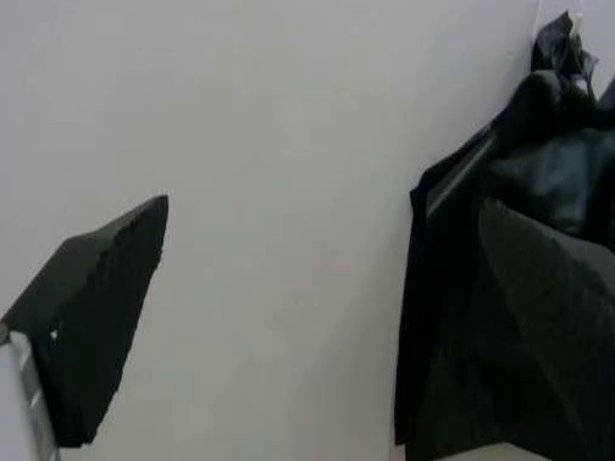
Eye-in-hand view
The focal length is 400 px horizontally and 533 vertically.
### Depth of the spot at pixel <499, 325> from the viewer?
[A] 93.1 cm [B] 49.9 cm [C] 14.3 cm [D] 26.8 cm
[B] 49.9 cm

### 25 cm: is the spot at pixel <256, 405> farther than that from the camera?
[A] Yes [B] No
[A] Yes

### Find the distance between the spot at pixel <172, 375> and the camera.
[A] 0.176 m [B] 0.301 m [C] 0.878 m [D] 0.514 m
[D] 0.514 m

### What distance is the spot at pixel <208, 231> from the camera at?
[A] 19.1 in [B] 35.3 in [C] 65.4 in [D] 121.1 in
[A] 19.1 in

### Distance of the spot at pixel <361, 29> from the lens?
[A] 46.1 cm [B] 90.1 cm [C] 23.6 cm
[A] 46.1 cm

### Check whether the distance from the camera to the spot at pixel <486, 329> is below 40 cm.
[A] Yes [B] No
[B] No

